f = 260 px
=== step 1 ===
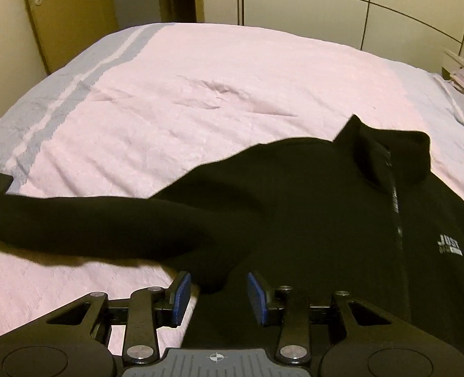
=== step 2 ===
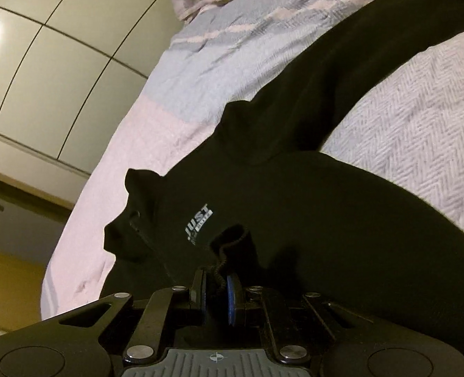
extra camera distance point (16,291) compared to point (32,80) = 20.3 cm.
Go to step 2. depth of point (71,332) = 5.4 cm.
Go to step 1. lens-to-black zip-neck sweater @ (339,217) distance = 32.1 cm.
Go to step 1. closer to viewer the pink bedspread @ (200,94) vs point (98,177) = Point (98,177).
